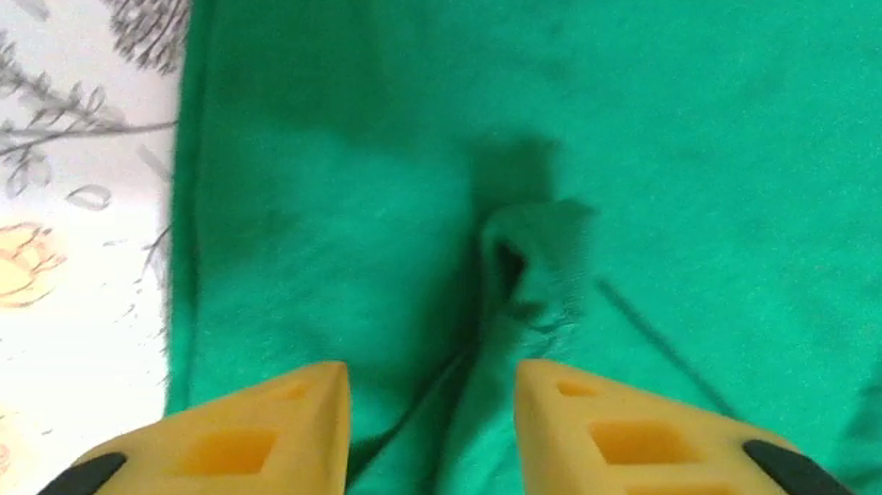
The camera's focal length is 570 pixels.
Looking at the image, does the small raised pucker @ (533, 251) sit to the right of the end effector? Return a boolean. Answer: true
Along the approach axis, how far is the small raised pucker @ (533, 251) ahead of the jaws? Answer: 3cm
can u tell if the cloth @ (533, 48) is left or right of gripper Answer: right
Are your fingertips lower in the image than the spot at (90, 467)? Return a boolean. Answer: false
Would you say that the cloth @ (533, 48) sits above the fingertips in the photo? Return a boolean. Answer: true
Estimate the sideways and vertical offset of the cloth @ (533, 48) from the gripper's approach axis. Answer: 3cm right, 4cm up
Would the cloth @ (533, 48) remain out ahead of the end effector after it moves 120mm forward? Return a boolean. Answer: false
